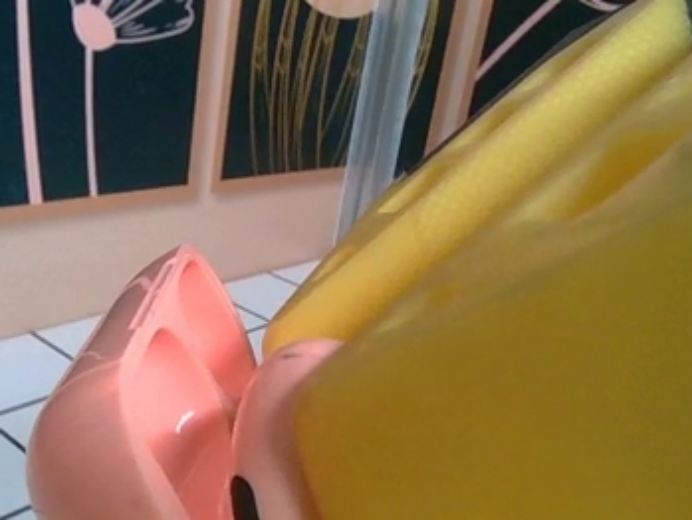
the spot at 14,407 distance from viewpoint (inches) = 21
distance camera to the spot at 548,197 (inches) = 2
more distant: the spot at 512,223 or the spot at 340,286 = spot at 340,286
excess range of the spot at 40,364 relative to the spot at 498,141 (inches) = 20
